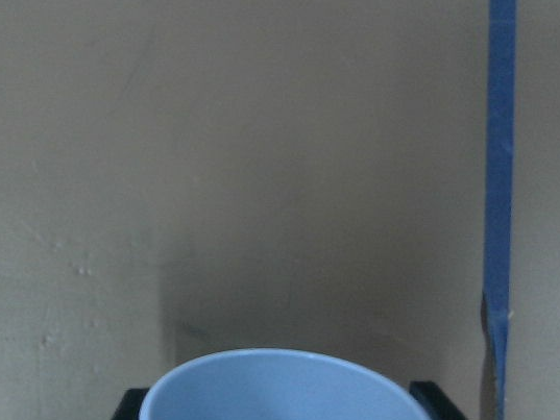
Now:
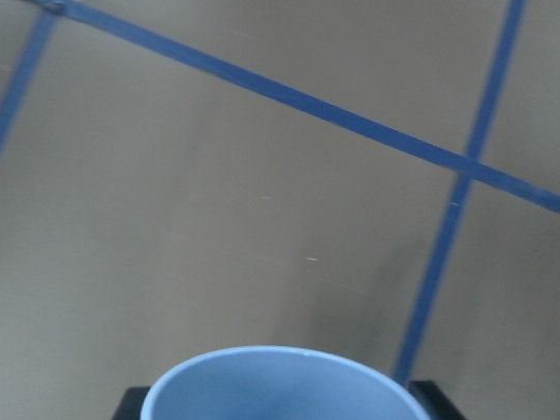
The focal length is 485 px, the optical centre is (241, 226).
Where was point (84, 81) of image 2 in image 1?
out of view
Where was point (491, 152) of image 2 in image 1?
out of view
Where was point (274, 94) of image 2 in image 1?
out of view
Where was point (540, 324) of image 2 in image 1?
[57, 173]
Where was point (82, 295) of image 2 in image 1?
out of view
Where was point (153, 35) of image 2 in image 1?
out of view
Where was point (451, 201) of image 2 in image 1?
out of view
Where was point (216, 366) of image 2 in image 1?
moved
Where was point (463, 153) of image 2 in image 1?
out of view
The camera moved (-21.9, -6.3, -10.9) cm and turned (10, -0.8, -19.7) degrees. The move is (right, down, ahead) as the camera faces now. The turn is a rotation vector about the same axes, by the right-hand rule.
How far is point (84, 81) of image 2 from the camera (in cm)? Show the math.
In image 1: out of view, so can't triangulate
Depth: about 25.6 cm
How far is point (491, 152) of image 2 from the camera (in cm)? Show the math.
In image 1: out of view, so can't triangulate
Depth: about 27.3 cm
